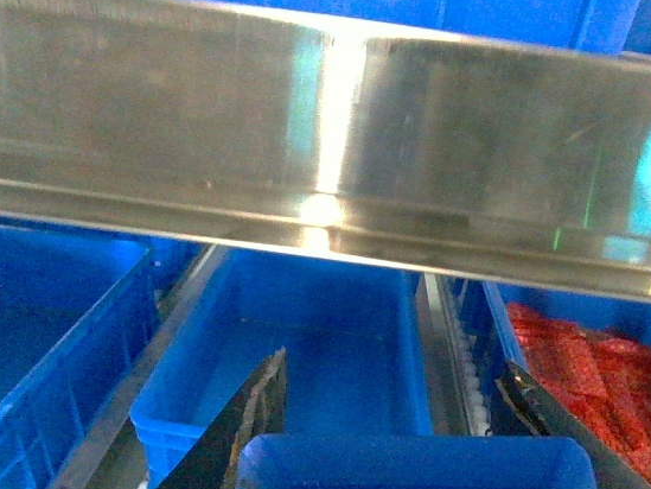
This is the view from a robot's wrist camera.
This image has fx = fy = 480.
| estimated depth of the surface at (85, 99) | 194 mm |
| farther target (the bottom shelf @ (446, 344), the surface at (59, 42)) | the bottom shelf @ (446, 344) |
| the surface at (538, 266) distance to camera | 224 mm |
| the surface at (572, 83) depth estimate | 173 mm |
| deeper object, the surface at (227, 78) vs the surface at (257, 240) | the surface at (257, 240) |
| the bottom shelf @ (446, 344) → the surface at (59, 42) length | 758 mm |
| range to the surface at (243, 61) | 181 mm |
